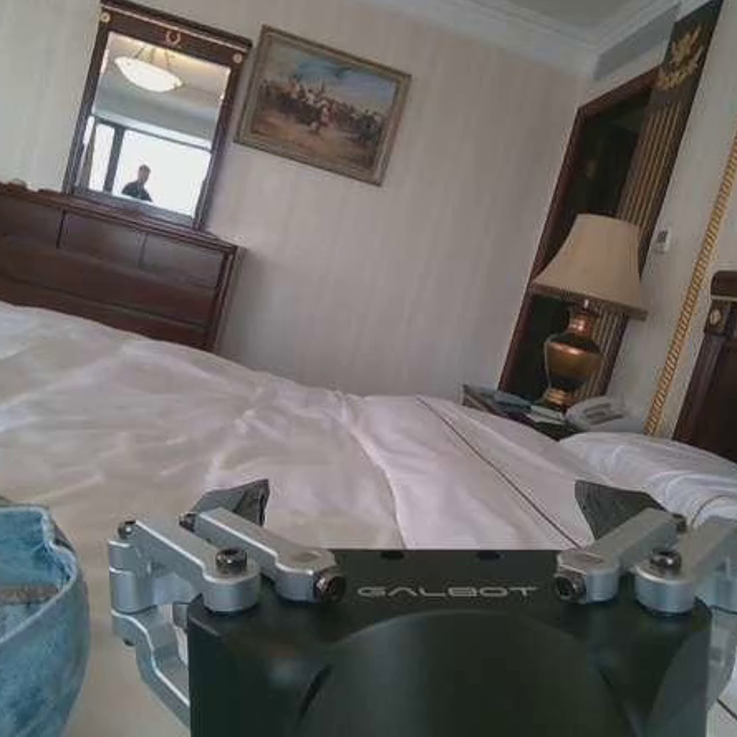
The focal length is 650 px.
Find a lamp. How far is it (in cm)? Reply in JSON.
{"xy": [593, 272], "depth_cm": 223.9}
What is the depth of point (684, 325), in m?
2.118
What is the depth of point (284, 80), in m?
3.326
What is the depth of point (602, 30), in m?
3.390
